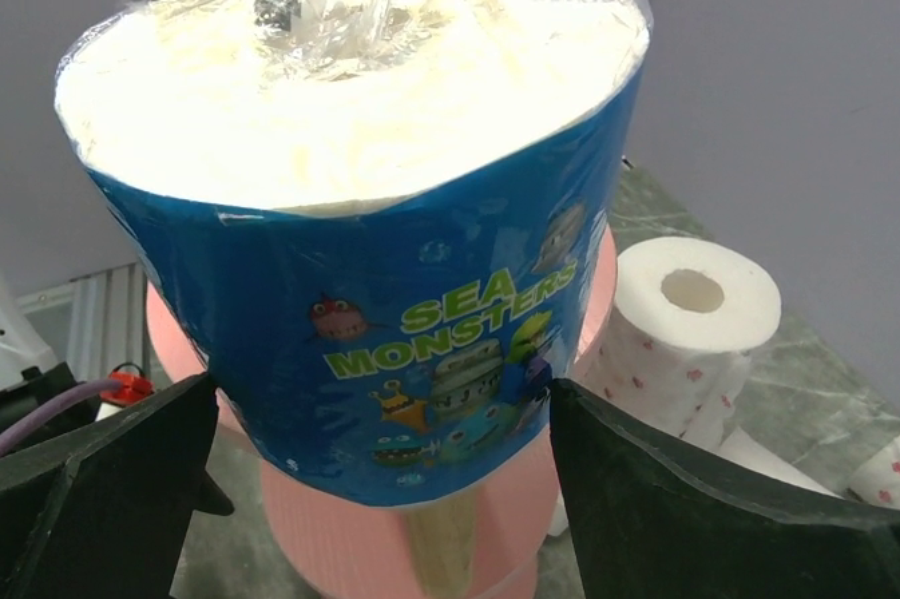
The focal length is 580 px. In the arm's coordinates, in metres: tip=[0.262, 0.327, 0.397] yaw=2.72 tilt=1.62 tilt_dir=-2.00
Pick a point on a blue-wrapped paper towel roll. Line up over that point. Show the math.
Blue-wrapped paper towel roll: at (364, 234)
Where the gripper would land: (378, 391)
Gap right in the picture ≈ 0.007 m (as if seen from straight overhead; perspective puts the point's pixel left of the landing spot)
Gap up in the picture ≈ -0.022 m (as if seen from straight overhead; perspective puts the point's pixel above the landing spot)
Picture right, in the arm's axes = (cos(yaw), sin(yaw)) = (cos(2.72), sin(2.72)) = (-0.912, 0.409)
Picture up, in the arm's axes = (-sin(yaw), cos(yaw)) = (-0.409, -0.912)
Move = gap right · picture right + gap up · picture up = 0.007 · (-0.912, 0.409) + (-0.022) · (-0.409, -0.912) = (0.003, 0.023) m
Target = tip + move = (0.262, 0.327) + (0.003, 0.023) = (0.265, 0.350) m
Distance to move = √(0.003² + 0.023²) = 0.023 m
Lined up already (within 0.02 m)? 0.023 ≥ 0.02, so no
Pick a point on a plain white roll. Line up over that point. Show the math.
Plain white roll: at (696, 314)
Where the gripper would land: (378, 391)
Gap right in the picture ≈ 0.183 m
Gap up in the picture ≈ 0.167 m
Picture right, in the arm's axes = (cos(yaw), sin(yaw)) = (cos(2.72), sin(2.72)) = (-0.912, 0.409)
Picture up, in the arm's axes = (-sin(yaw), cos(yaw)) = (-0.409, -0.912)
Move = gap right · picture right + gap up · picture up = 0.183 · (-0.912, 0.409) + 0.167 · (-0.409, -0.912) = (-0.235, -0.077) m
Target = tip + move = (0.262, 0.327) + (-0.235, -0.077) = (0.027, 0.250) m
Distance to move = √((-0.235)² + (-0.077)²) = 0.247 m
Lined up already (within 0.02 m)? 0.247 ≥ 0.02, so no
